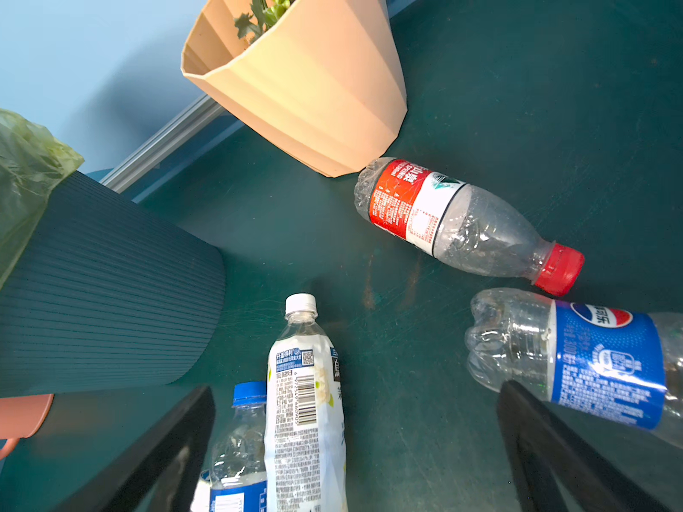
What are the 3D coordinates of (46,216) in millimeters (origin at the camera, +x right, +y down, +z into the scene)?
(-247, -31, 242)

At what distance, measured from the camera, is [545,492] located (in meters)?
0.08

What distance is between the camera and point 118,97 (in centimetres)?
46.9

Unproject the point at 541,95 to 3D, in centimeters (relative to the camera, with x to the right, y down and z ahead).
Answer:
(19.2, -14.5, 26.4)

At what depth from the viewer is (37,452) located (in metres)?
0.51

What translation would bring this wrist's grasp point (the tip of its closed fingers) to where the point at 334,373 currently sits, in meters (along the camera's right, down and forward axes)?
(-0.005, 0.041, 0.135)

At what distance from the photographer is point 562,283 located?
0.614ft

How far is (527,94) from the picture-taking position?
0.892 feet

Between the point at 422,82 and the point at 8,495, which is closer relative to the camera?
the point at 422,82

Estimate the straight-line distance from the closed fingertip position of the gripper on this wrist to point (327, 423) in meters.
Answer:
0.14

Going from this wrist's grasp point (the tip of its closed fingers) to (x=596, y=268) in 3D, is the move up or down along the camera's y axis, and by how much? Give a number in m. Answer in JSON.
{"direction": "up", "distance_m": 0.036}

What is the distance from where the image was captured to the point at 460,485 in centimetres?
20.9

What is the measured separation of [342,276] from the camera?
1.033ft

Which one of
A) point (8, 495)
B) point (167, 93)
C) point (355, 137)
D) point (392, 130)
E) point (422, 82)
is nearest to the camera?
point (355, 137)

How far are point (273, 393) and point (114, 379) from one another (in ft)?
0.71

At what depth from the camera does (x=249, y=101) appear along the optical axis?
0.23 meters

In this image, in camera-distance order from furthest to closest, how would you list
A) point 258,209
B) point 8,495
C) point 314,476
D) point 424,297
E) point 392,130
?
1. point 8,495
2. point 258,209
3. point 392,130
4. point 424,297
5. point 314,476

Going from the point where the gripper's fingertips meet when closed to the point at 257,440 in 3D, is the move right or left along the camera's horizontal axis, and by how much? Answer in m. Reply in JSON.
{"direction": "left", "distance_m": 0.071}

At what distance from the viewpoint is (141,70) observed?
1.444ft

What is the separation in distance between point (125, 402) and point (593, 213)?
60.0cm

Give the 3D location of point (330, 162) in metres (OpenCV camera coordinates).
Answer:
(-0.013, -0.100, 0.320)

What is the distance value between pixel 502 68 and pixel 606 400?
0.30 m

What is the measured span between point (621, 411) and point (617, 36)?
0.30 metres

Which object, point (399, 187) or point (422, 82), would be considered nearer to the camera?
point (399, 187)

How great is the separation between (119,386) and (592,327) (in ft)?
1.47

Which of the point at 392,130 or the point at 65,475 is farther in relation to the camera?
the point at 65,475

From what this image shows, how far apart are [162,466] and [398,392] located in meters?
0.20
